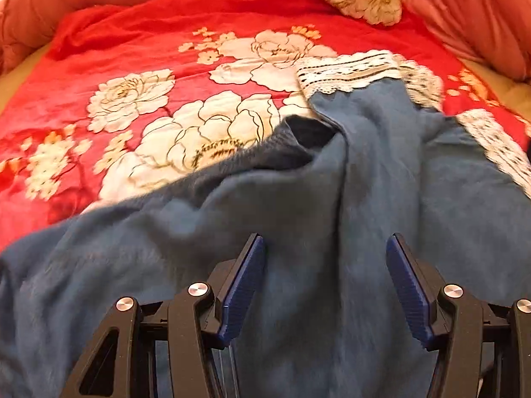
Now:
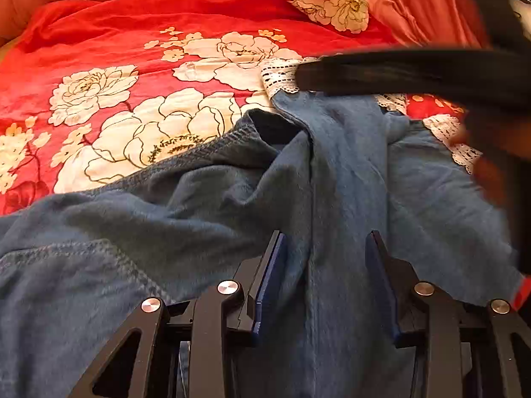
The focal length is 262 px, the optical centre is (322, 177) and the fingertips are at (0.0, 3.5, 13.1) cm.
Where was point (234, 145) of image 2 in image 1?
[273, 151]
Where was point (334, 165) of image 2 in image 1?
[367, 166]
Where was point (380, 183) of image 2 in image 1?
[411, 184]
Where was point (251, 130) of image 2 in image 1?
[289, 136]
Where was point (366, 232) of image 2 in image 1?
[390, 234]
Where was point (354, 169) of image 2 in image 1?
[387, 169]
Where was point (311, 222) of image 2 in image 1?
[342, 223]
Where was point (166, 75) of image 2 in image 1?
[203, 78]
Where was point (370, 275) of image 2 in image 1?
[393, 276]
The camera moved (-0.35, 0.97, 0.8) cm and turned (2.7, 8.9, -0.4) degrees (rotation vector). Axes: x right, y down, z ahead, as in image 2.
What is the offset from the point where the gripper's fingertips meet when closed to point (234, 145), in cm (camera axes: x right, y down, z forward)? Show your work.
In image 1: (273, 151)
Lens distortion: too large to triangulate
Depth ≈ 14.1 cm
Right of the camera ≈ -5.0 cm
Down from the camera ≈ -1.8 cm
Offset = (right, down, depth) − fingertips = (-5.0, -1.8, 14.1) − (0.0, 3.5, 13.1) = (-5.0, -5.3, 1.0) cm
Between the fingers? no
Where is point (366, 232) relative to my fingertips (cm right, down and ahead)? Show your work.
In image 1: (390, 234)
Lens distortion: too large to triangulate
Depth ≈ 13.9 cm
Right of the camera = (x − centre x) × depth ÷ focal length = (366 − 322) × 13.9 ÷ 262 = 2.3 cm
Down from the camera = (y − centre y) × depth ÷ focal length = (232 − 177) × 13.9 ÷ 262 = 2.9 cm
Offset = (right, down, depth) − fingertips = (2.3, 2.9, 13.9) − (0.0, 3.5, 13.1) = (2.3, -0.6, 0.8) cm
Between the fingers? maybe
